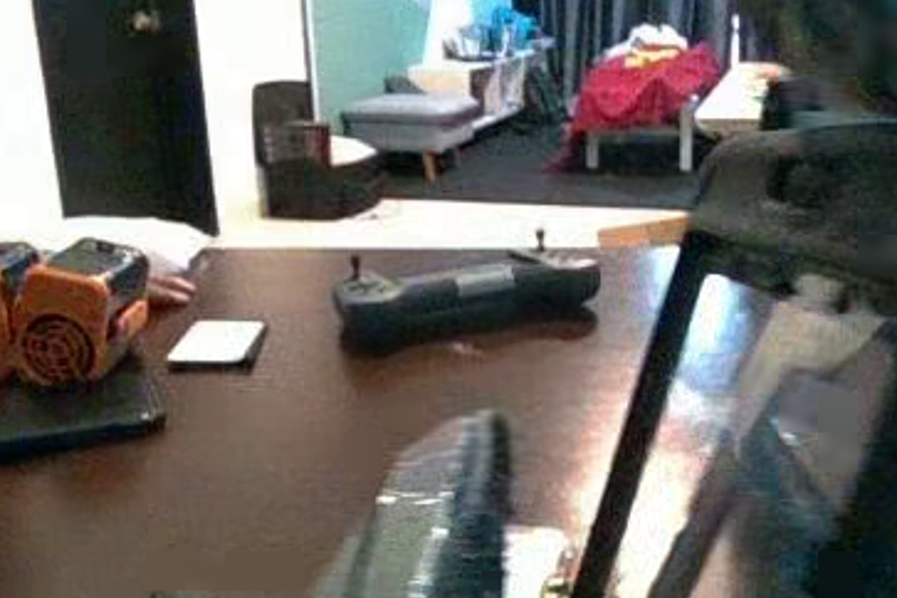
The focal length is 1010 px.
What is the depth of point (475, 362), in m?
0.698
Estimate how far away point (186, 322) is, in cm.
75.5
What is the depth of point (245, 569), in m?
0.441
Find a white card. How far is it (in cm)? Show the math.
Location: (218, 342)
Edges: (176, 344), (258, 344)
Apparent span = 258 - 176 = 82 px
True span ≈ 5.7 cm
Depth = focal length × true span / apparent span = 1010 × 5.7 / 82 = 70.2 cm
